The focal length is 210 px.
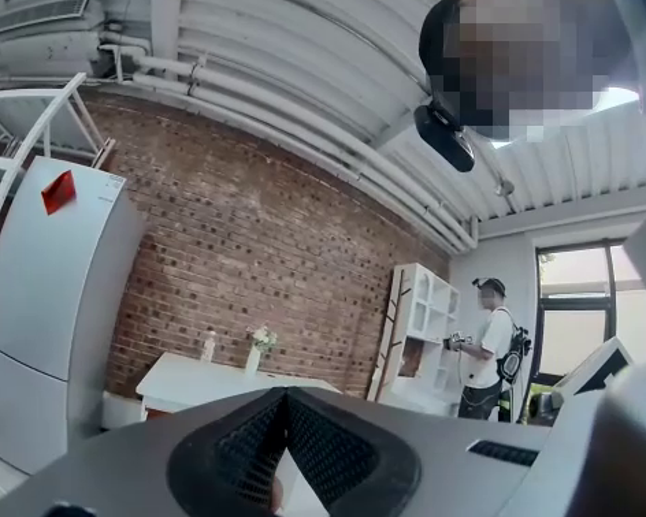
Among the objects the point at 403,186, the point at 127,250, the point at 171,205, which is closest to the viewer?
the point at 127,250

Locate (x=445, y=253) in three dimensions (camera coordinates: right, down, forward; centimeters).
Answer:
(180.2, -10.0, 294.2)

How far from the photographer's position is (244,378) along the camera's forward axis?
103.5 centimetres

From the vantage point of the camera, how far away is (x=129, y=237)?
763 millimetres

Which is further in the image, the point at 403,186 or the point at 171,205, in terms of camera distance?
the point at 403,186

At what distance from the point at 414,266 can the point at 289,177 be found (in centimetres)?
135.5

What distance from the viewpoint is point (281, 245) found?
4.991 ft

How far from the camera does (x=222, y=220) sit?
1308 millimetres

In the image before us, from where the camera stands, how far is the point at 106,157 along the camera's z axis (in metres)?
0.88

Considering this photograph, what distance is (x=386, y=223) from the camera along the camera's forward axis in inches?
88.20

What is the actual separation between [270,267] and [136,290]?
914 mm

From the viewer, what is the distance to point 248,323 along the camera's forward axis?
1.29 m

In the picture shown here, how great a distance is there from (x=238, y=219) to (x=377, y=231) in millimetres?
1360

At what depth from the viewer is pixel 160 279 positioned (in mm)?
1025

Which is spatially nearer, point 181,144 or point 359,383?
point 181,144

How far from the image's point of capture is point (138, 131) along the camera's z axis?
104.6 centimetres

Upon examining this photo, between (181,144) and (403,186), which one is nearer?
(181,144)

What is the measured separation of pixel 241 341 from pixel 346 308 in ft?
3.04

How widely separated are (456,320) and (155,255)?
3.08 meters

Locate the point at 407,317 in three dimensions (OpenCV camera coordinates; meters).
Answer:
(0.731, 0.491, 1.707)

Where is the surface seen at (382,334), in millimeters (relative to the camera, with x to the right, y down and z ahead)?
(607, 736, 1968)

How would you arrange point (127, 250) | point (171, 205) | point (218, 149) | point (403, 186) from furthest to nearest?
point (403, 186)
point (218, 149)
point (171, 205)
point (127, 250)

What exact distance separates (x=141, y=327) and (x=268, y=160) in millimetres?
1543
